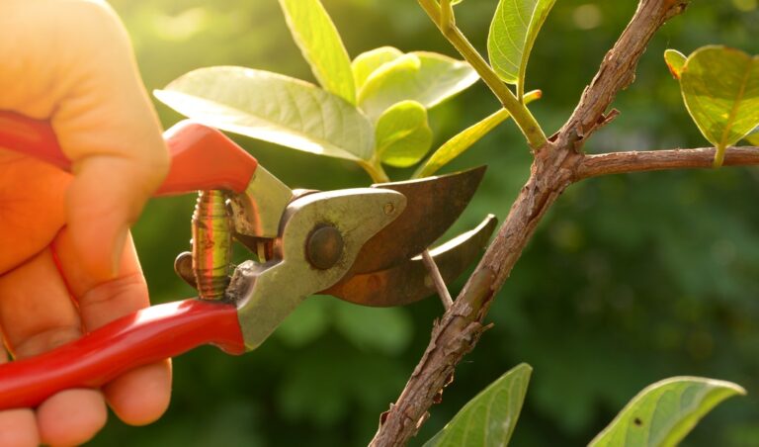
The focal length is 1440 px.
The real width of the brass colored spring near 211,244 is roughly 1.1 centimetres.
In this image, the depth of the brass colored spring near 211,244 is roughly 39.6 centimetres.
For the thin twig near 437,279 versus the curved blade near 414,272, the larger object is the curved blade.
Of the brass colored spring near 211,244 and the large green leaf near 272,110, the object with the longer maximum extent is the large green leaf.
